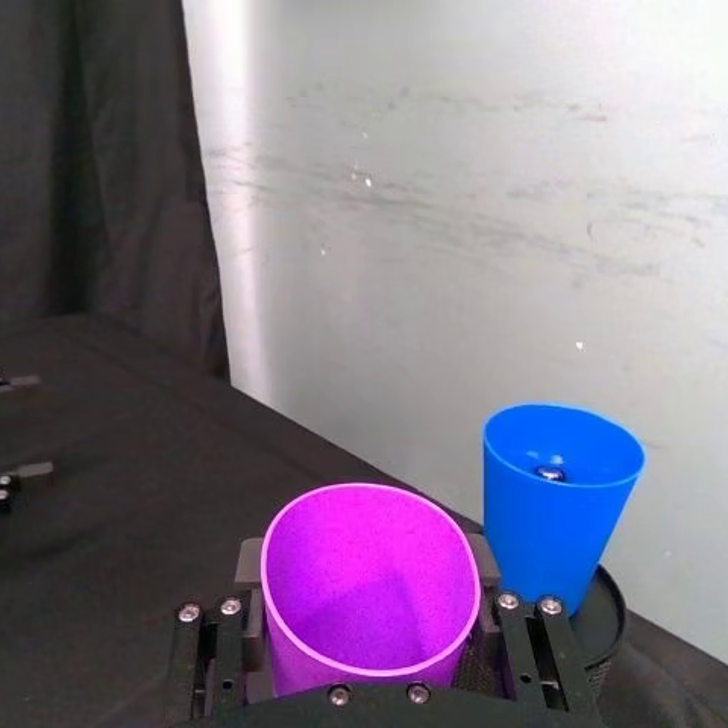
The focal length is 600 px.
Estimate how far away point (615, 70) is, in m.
0.556
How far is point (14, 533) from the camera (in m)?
0.447
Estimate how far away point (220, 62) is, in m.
0.937
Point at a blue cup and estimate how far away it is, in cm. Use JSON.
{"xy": [564, 466], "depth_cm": 27.9}
